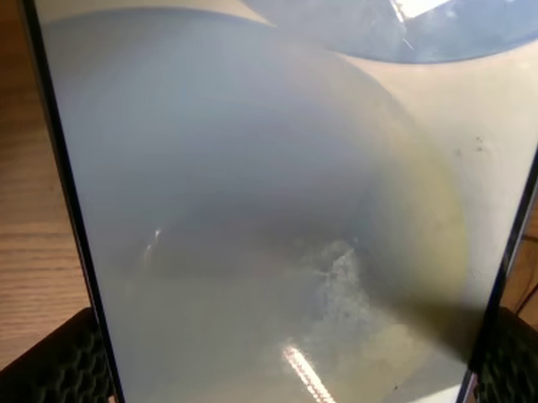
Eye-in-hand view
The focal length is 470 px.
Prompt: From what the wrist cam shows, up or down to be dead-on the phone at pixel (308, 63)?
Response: up

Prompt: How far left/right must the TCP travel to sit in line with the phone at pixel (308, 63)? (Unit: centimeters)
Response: 0.5 cm to the right

